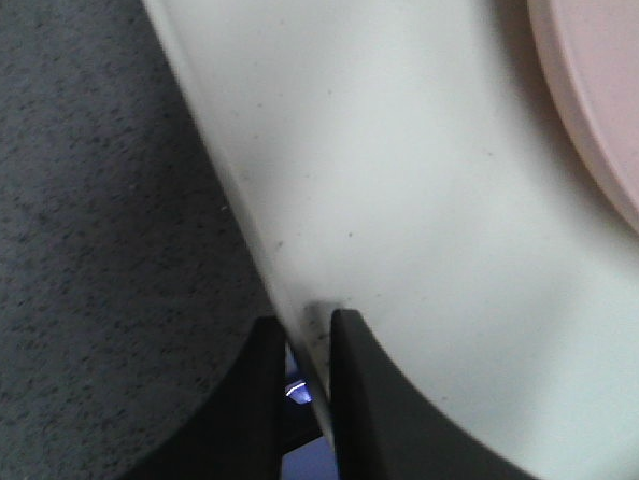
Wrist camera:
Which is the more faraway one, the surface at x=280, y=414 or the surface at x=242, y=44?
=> surface at x=242, y=44
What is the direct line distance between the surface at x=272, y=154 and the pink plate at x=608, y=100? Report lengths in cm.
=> 10.1
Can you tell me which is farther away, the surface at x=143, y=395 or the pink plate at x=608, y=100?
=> surface at x=143, y=395
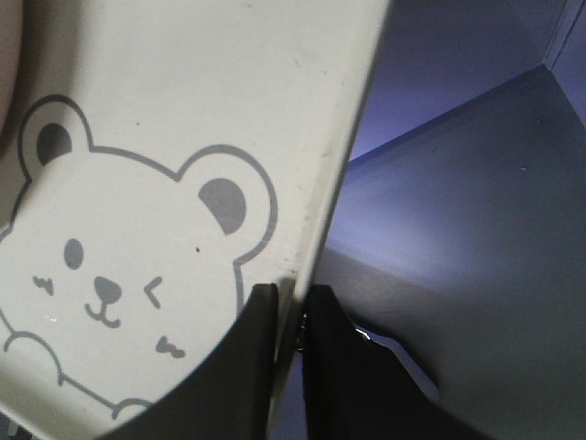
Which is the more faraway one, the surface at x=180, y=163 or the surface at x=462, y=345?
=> surface at x=462, y=345
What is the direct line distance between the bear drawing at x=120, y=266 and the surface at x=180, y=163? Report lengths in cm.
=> 4.0
